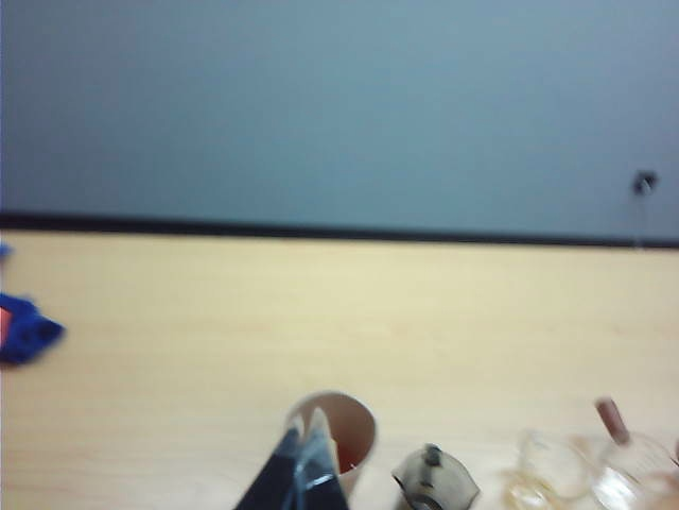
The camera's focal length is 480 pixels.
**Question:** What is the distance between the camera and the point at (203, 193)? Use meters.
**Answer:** around 1.819 meters

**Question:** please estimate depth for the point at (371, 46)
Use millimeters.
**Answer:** around 1564 millimeters

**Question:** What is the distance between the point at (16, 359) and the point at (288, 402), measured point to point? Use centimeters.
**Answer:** around 27.6 centimeters

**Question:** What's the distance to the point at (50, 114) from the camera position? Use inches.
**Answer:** around 62.7 inches

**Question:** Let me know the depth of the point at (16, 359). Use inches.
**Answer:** around 19.1 inches

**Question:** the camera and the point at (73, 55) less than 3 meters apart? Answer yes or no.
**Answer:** yes

